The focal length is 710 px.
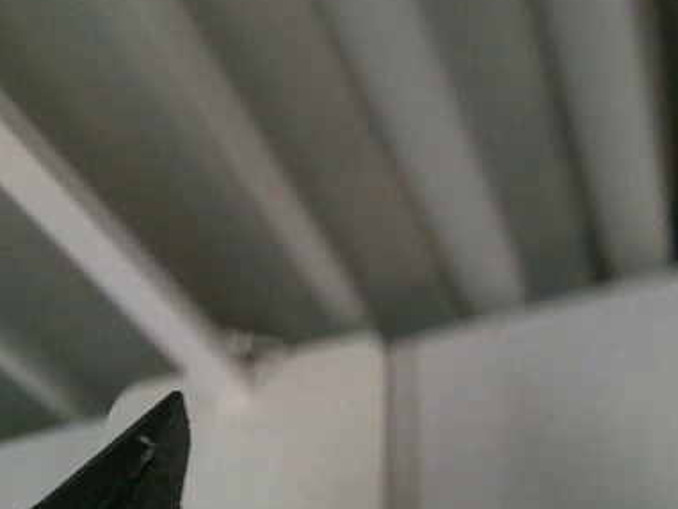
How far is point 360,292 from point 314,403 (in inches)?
3.26

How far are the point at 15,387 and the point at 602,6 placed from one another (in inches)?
20.32

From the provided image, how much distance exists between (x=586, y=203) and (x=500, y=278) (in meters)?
0.073

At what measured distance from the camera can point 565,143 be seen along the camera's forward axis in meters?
0.422

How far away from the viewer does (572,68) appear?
38.2cm

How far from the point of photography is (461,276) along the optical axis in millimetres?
478

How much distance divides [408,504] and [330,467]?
0.049 m

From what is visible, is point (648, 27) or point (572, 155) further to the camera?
point (572, 155)

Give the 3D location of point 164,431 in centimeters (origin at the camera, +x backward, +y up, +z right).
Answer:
(-9.0, -2.2, -2.2)

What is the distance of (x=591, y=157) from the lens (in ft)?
1.387

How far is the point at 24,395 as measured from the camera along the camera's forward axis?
59.6cm

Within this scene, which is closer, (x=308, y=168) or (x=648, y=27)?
(x=648, y=27)

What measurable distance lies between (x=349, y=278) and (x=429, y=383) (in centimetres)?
8.7

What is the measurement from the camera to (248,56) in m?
0.388

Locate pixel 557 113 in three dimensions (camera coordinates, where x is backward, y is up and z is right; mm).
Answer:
(-408, 83, 128)

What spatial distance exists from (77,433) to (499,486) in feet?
1.151

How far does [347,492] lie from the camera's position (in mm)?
392

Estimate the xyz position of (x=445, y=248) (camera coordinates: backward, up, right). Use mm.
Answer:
(-463, 4, 70)

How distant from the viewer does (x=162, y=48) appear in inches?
14.12

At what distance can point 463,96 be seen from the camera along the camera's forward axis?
392 millimetres

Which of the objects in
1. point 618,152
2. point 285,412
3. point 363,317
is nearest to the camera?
point 618,152

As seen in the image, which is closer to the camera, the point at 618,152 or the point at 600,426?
the point at 600,426

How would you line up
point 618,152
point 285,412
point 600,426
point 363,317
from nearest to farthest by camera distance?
point 600,426, point 618,152, point 285,412, point 363,317
